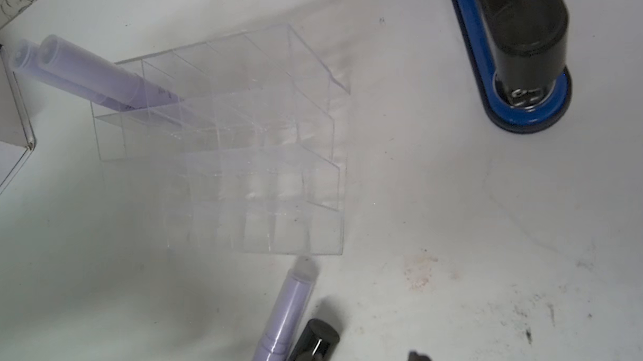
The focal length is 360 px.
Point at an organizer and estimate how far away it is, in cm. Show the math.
Pixel: (232, 156)
Endpoints: (214, 246), (223, 38)
Apparent size = √((223 - 214)² + (246 - 38)²) = 208 px
Actual size ≈ 15.2 cm
Distance from the camera = focal length · actual size / apparent size = 360 · 15.2 / 208 = 26.3 cm
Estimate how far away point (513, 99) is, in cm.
17.9
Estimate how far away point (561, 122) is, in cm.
17.8
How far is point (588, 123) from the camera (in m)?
0.173
